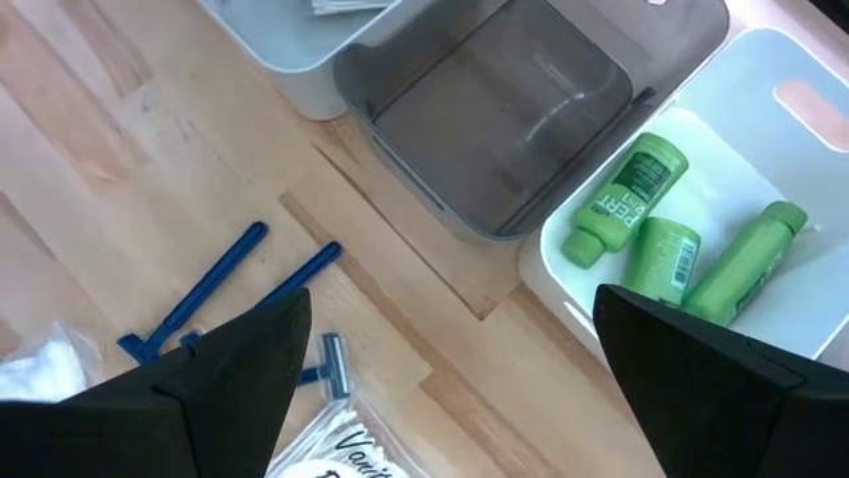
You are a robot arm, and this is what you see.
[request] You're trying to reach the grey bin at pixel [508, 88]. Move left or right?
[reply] right
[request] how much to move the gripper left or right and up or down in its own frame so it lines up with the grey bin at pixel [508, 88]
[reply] 5.1cm to the right / 4.7cm up
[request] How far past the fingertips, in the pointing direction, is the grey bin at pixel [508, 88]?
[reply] ~23.4cm
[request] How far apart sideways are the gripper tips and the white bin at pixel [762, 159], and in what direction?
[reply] 22.2cm to the right
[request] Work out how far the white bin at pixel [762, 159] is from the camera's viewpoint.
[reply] ~29.4cm
